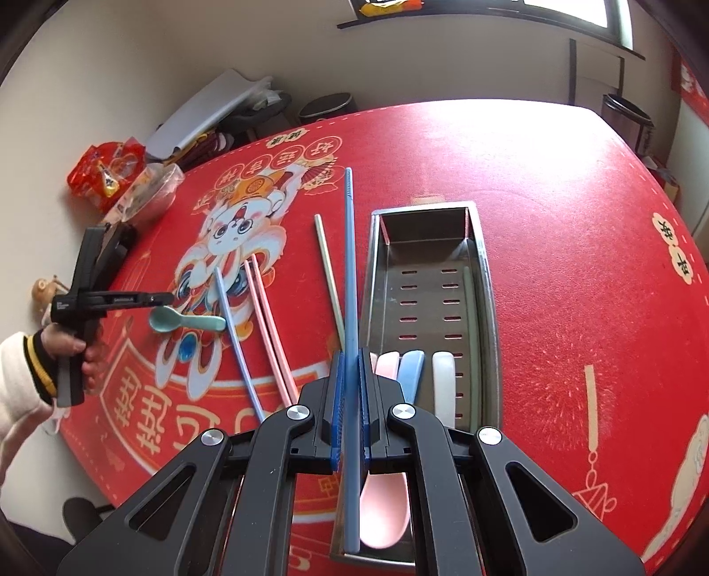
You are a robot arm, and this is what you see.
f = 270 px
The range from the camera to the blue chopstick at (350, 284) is 15.0 cm.
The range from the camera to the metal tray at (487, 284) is 17.7 cm.
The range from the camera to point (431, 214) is 23.3 cm.
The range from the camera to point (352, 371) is 11.2 cm.
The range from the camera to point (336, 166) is 38.2 cm.
